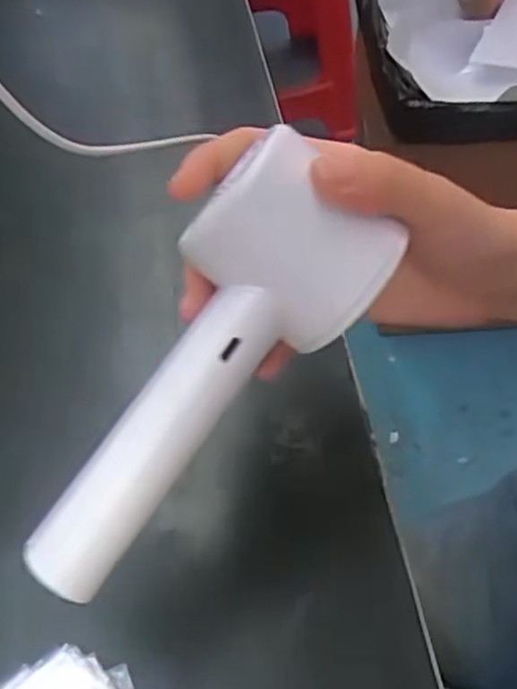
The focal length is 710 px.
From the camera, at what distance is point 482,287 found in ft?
0.888

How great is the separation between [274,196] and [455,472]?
90.5cm

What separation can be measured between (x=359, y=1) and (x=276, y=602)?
801mm

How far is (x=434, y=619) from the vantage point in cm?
43.6

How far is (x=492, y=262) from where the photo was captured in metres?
0.262

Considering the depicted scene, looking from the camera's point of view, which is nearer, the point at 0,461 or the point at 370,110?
the point at 0,461

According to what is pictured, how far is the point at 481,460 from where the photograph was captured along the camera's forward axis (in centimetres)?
103.6

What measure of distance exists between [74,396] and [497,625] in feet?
0.904

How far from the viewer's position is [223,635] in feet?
1.032

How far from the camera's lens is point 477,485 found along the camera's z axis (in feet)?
3.388

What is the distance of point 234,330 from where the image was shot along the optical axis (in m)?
0.223

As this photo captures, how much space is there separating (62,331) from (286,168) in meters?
0.201

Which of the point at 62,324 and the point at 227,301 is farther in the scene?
the point at 62,324

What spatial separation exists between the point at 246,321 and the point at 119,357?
6.00 inches

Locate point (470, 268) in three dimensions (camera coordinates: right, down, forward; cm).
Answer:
(7.7, -2.8, 25.9)

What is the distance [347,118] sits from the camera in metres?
1.344

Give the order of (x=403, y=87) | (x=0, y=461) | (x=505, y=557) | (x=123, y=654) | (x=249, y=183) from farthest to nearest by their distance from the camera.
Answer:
1. (x=403, y=87)
2. (x=505, y=557)
3. (x=0, y=461)
4. (x=123, y=654)
5. (x=249, y=183)

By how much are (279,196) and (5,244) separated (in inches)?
9.68

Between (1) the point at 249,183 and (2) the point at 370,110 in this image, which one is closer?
(1) the point at 249,183

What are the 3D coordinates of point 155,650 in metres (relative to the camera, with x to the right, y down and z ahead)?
(-0.043, 0.128, 0.306)

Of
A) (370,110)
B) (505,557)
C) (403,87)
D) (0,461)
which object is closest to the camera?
(0,461)

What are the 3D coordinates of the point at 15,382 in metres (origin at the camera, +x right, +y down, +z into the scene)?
(-0.122, 0.019, 0.356)

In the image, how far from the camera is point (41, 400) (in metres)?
0.350
